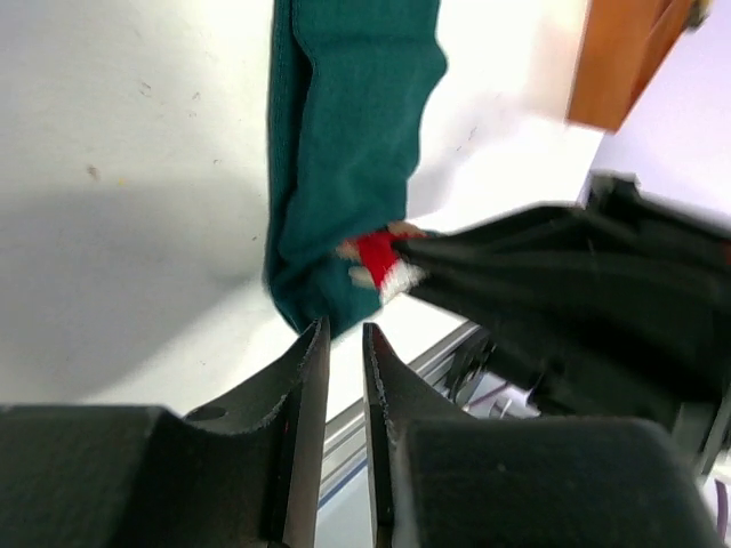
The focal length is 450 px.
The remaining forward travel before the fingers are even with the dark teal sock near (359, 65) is 7.8 centimeters.
